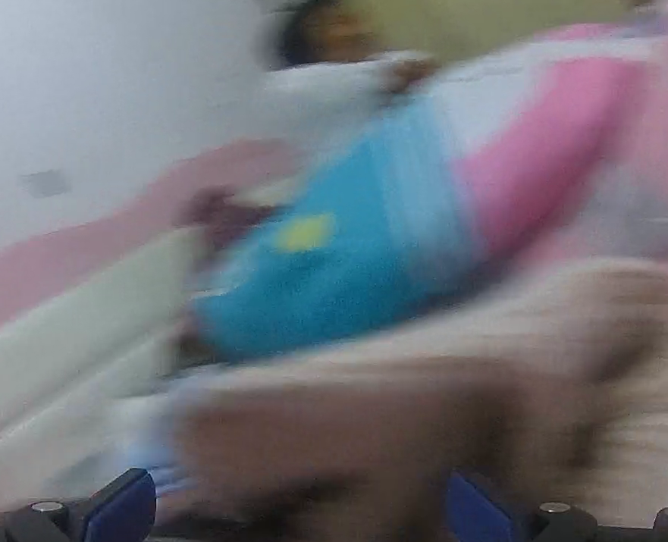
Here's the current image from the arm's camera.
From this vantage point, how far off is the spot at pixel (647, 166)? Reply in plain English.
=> That's 21.9 inches.
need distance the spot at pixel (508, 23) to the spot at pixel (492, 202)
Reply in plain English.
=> I get 62.4 inches.
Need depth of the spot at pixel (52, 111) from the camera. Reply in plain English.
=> It's 52.4 inches away.
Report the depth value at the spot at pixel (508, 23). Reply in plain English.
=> About 75.1 inches.
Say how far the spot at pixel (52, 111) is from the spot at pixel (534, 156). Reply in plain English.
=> Roughly 48.2 inches in a straight line.
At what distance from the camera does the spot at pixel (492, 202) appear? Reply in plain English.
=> 25.6 inches.
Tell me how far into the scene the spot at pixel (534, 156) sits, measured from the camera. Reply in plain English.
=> 25.3 inches, roughly.
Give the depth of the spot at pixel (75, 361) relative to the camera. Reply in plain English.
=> About 43.8 inches.
